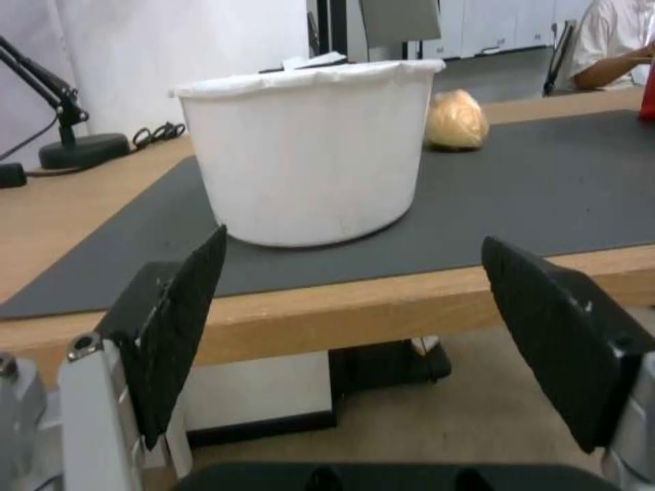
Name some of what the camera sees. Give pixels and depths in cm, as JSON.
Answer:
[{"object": "bowl wall", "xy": [308, 151], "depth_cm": 21.6}]

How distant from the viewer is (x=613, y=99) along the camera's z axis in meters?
0.730

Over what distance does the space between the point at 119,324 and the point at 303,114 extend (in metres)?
0.152

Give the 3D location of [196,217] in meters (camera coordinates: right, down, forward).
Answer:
(-0.127, -0.021, 0.325)

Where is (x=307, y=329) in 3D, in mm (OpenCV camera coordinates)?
(-12, 39, 207)

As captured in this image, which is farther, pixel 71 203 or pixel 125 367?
pixel 71 203

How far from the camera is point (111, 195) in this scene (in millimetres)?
412

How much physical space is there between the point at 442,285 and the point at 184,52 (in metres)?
0.743

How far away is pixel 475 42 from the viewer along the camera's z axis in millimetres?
2641

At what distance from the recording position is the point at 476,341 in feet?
4.492

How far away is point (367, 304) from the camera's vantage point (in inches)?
8.05

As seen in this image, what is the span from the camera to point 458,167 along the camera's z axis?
0.395 metres

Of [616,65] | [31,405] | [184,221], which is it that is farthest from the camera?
[616,65]

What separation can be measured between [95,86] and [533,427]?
1.412 m

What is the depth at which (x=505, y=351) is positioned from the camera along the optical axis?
1311 millimetres

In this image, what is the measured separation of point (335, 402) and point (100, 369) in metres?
1.167

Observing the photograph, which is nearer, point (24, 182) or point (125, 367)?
point (125, 367)

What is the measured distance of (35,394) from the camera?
2.90 inches
